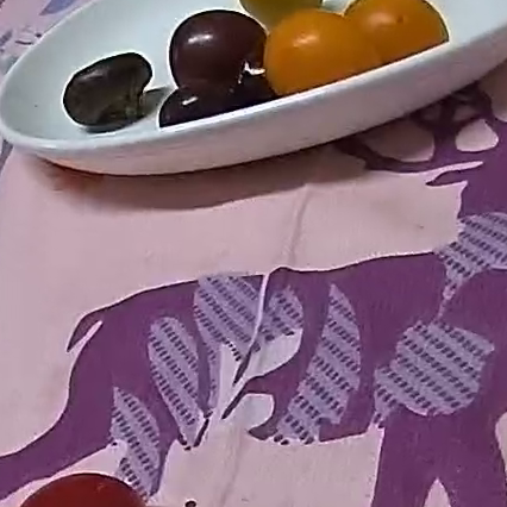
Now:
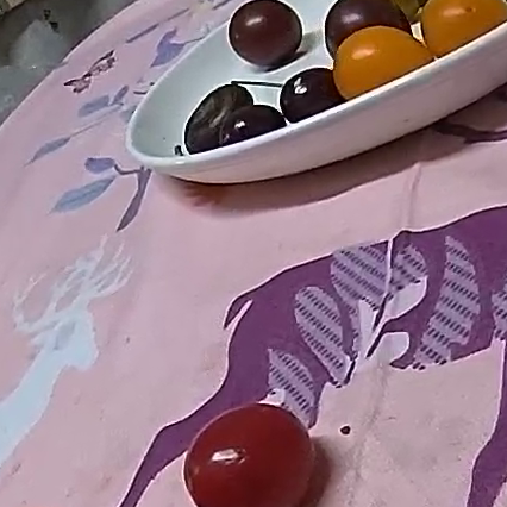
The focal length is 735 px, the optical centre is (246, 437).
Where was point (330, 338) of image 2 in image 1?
[184, 386]
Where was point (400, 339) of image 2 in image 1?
[263, 403]
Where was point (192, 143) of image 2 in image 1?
[71, 114]
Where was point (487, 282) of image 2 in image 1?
[371, 352]
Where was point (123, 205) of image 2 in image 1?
out of view
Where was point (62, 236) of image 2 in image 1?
out of view
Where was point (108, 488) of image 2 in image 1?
out of view
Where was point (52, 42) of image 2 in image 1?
out of view
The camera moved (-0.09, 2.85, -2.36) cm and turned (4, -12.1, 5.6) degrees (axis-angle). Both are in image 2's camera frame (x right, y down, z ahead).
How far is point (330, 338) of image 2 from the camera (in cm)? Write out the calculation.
Same point in image 1: (184, 386)
Lens distortion: small
Corrected for the turn = (184, 386) rotated by (-4, 12.1, -5.6) degrees = (337, 436)
Disparity in y = 436 − 338 = 98 px
Pixels from centre = 436 − 437 = -1 px
Depth = (focal length × move down − pixels from centre × move ahead) ÷ disparity = (735 × 2.85 − (-1) × (-2.36)) ÷ 98 = (2094.75 − 2.36) ÷ 98 = 2092.39 ÷ 98 = 21.4 cm
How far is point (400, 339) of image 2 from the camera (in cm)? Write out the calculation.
Same point in image 1: (263, 403)
Lens distortion: small
Corrected for the turn = (263, 403) rotated by (-4, 12.1, -5.6) degrees = (420, 445)
Disparity in y = 445 − 339 = 106 px
Pixels from centre = 445 − 437 = 8 px
Depth = (focal length × move down − pixels from centre × move ahead) ÷ disparity = (735 × 2.85 − 8 × (-2.36)) ÷ 106 = (2094.75 − (-18.88)) ÷ 106 = 2113.63 ÷ 106 = 19.9 cm
